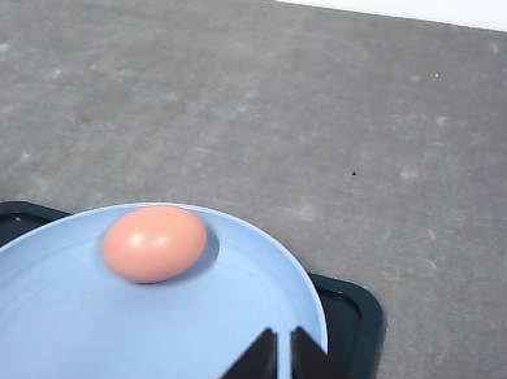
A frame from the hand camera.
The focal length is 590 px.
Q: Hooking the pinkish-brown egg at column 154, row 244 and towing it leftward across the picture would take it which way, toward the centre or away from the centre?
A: away from the centre
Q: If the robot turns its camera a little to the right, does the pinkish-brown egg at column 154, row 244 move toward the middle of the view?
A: no
